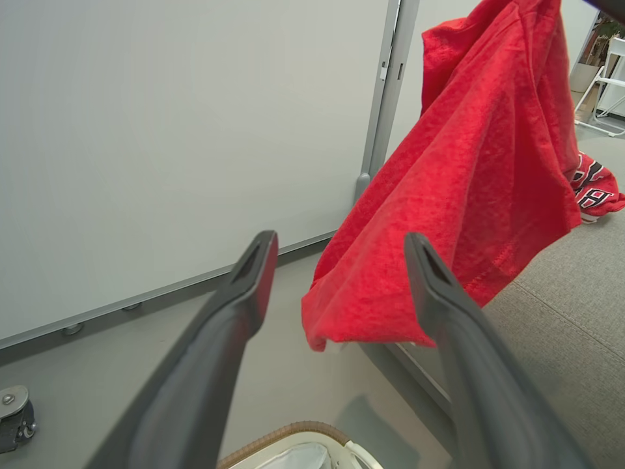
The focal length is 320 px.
Using depth, how far is pixel (562,158) from pixel (91,338)?
Options: 37.0 centimetres | 78.1 centimetres
-> 78.1 centimetres
Using depth, how far is pixel (75,256) from pixel (601,180)?
Options: 156.8 centimetres | 81.9 centimetres | 42.8 centimetres
-> 81.9 centimetres
Using depth, how far is pixel (288,266) from pixel (383,245)?
Options: 22.5 centimetres | 70.9 centimetres | 125.9 centimetres | 39.9 centimetres
-> 70.9 centimetres
Which is more close to camera, pixel (288,266) or pixel (114,135)?
Options: pixel (114,135) | pixel (288,266)
-> pixel (114,135)
Does pixel (91,338) or pixel (562,158) sit farther from the camera?
Options: pixel (91,338) | pixel (562,158)
-> pixel (91,338)
What's the camera's distance to pixel (75,256)?
Options: 105.2 centimetres | 26.4 centimetres | 210.0 centimetres | 52.7 centimetres
-> 52.7 centimetres
